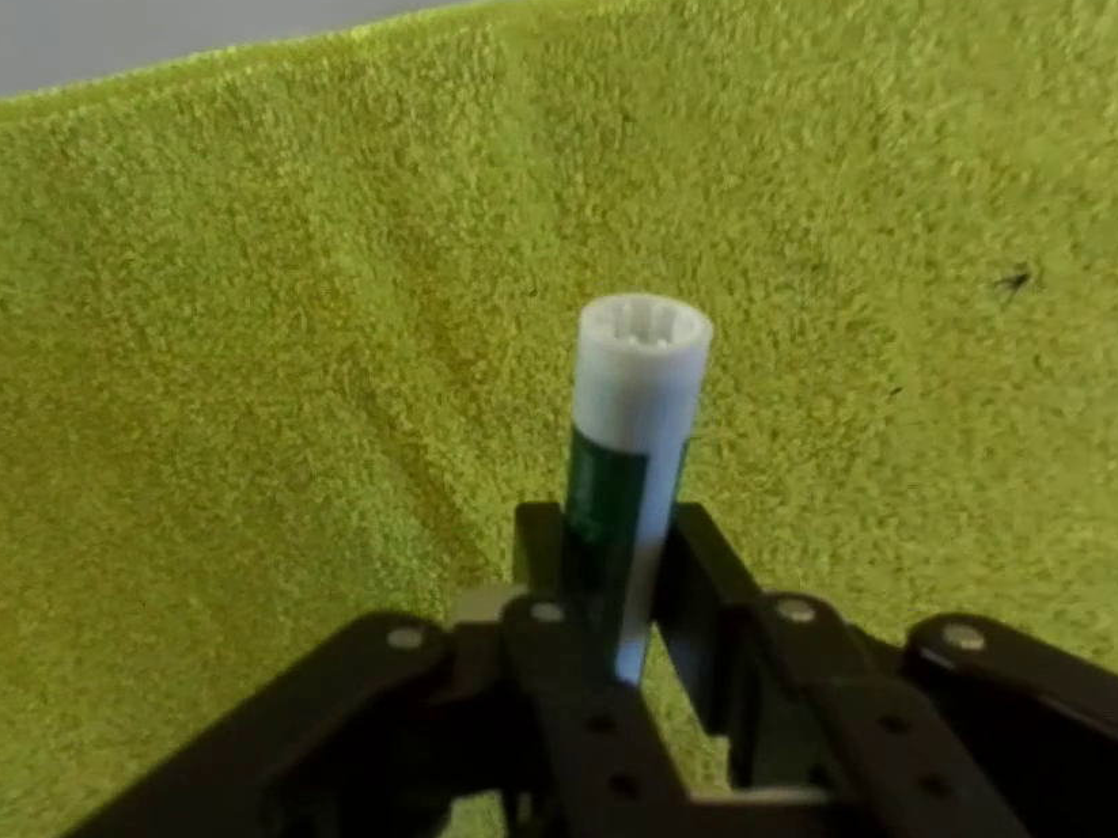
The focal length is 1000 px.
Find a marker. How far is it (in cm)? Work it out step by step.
Position in the image: (643, 329)
Edge pixels: (568, 473), (675, 496)
Size in pixels = √((675 - 568)² + (496 - 473)²) = 109 px
Real size ≈ 1.7 cm
Distance = focal length · real size / size in pixels = 1000 · 1.7 / 109 = 15.6 cm
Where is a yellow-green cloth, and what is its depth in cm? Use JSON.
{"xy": [136, 424], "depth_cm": 22.1}
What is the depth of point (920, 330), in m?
0.217
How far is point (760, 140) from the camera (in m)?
0.211
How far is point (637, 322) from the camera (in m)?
0.148
